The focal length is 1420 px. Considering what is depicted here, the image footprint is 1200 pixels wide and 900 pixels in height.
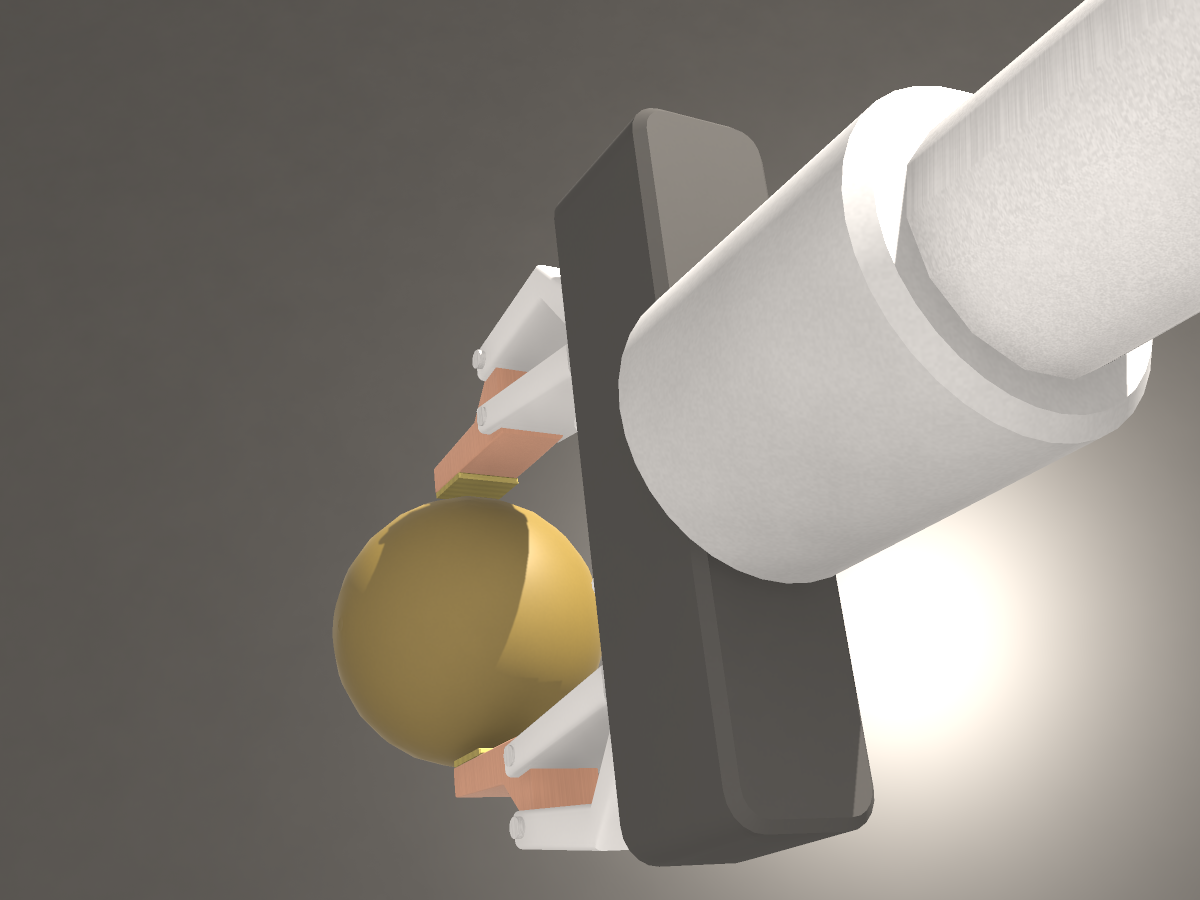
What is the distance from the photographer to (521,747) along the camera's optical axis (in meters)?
0.299

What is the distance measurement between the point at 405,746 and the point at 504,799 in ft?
3.650

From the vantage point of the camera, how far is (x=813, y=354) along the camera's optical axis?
0.200m

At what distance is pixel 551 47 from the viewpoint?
1.955 metres

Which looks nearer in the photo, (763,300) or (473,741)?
(763,300)

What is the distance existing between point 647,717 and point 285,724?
4.180ft

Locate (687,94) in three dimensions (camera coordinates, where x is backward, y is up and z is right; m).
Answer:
(-1.907, 0.476, 0.117)

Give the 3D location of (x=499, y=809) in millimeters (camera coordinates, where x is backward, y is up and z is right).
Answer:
(-1409, -356, -100)

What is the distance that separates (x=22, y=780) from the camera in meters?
1.429

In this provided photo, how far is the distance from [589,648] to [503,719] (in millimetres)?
27

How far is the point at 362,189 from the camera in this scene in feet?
5.990

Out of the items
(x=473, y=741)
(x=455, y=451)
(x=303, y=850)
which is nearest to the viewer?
(x=473, y=741)

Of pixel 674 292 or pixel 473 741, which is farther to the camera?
pixel 473 741

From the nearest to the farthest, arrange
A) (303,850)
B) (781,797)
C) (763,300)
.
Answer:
(763,300)
(781,797)
(303,850)

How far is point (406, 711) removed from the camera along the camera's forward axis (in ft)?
1.075

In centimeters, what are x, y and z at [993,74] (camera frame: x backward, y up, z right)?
(-192.1, 50.7, 53.1)

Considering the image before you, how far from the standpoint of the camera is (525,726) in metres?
0.332

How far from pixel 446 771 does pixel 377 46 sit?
3.400 feet

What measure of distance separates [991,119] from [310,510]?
1.455 meters

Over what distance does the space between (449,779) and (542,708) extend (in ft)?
3.722

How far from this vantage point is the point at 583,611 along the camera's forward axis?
0.339 metres

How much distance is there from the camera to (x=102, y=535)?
5.154ft

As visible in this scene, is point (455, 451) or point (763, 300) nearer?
point (763, 300)
